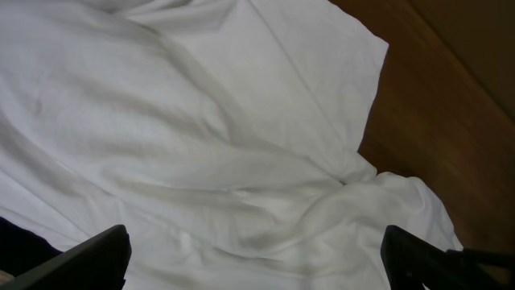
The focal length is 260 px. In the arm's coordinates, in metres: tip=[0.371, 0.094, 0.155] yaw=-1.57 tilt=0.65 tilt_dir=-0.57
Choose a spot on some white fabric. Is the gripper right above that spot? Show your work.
White fabric: pixel (195, 167)
Where the gripper would land: (189, 193)
Offset right in the image: about 0.004 m
Offset up in the image: about 0.024 m
Image right, in the arm's axes = (cos(yaw), sin(yaw)) = (cos(-1.57), sin(-1.57)) = (0.001, -1.000)
Image up, in the arm's axes = (-sin(yaw), cos(yaw)) = (1.000, 0.001)
Move = offset right * image right + offset up * image up = 0.004 * (0.001, -1.000) + 0.024 * (1.000, 0.001) = (0.024, -0.004) m
Goal = tip + move = (0.371, 0.094) + (0.024, -0.004) = (0.395, 0.090) m
Distance to move = sqrt(0.024^2 + (-0.004)^2) = 0.024 m
Lined up (within 0.02 m)? 0.024 >= 0.02, so no
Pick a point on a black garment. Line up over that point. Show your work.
Black garment: pixel (27, 250)
Where the gripper would land: (189, 193)
Offset right in the image: about -0.118 m
Offset up in the image: about -0.038 m
Image right, in the arm's axes = (cos(yaw), sin(yaw)) = (cos(-1.57), sin(-1.57)) = (0.001, -1.000)
Image up, in the arm's axes = (-sin(yaw), cos(yaw)) = (1.000, 0.001)
Move = offset right * image right + offset up * image up = -0.118 * (0.001, -1.000) + (-0.038) * (1.000, 0.001) = (-0.038, 0.118) m
Goal = tip + move = (0.371, 0.094) + (-0.038, 0.118) = (0.333, 0.212) m
Distance to move = sqrt((-0.038)^2 + 0.118^2) = 0.124 m
Lined up to begin with (within 0.02 m)? 0.124 >= 0.02, so no
